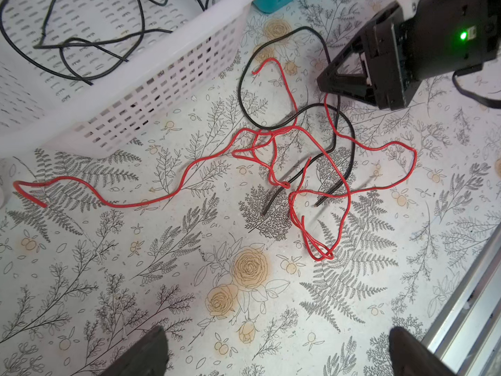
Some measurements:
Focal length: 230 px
Operator: Should the hand be moved left or right to match up with the blue basket @ x=267, y=4?
Robot: left
Operator: Along the gripper's pointing direction, would the blue basket @ x=267, y=4 lie beyond a 20 cm advance?
Robot: yes
Operator: In the camera on the hand, the blue basket @ x=267, y=4 is how much up or down from the gripper center line in cm? Count up as positive.
Robot: 16.7
